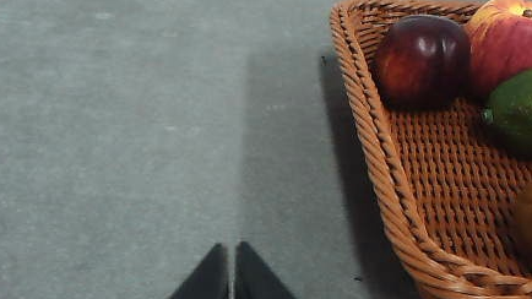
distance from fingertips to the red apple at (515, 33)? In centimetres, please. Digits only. 30.9
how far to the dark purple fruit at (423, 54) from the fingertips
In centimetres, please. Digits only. 27.5
